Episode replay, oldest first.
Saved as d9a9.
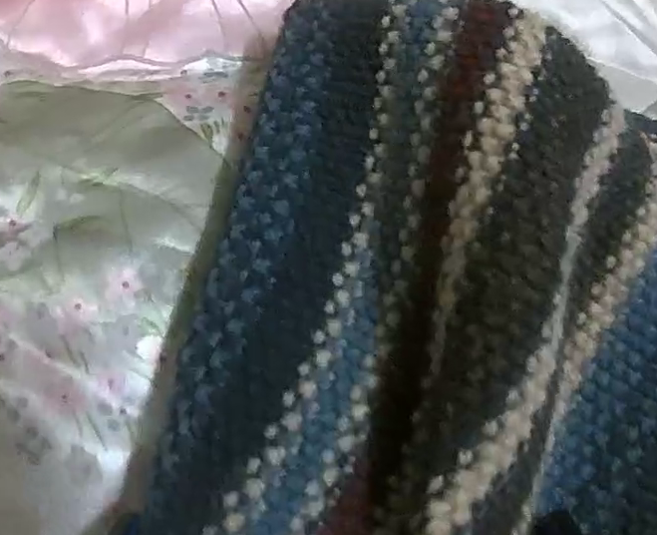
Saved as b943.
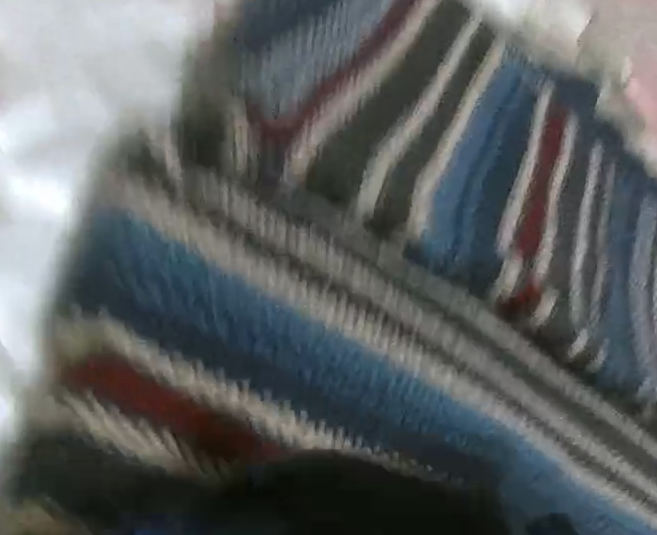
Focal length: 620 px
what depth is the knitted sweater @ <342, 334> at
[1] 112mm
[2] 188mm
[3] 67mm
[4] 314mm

2

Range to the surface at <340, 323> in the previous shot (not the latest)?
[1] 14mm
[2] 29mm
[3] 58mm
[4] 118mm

4

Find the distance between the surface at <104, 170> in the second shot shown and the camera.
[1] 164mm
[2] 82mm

1

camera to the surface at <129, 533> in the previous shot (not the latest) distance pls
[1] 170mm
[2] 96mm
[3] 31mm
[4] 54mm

2

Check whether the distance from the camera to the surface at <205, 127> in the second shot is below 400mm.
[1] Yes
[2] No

1

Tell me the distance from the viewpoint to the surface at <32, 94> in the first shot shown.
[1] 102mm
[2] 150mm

2

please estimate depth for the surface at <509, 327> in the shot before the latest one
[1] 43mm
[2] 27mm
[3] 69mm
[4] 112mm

4

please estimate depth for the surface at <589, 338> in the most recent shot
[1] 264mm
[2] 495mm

1

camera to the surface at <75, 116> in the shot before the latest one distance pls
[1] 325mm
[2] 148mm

2

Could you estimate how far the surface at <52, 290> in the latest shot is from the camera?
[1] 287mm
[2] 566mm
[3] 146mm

3

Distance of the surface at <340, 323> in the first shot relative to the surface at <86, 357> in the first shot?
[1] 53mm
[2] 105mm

1

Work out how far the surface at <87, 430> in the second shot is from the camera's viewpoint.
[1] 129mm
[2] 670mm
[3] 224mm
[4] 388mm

1

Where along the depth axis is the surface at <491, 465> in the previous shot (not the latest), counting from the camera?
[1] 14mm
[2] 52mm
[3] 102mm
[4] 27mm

3

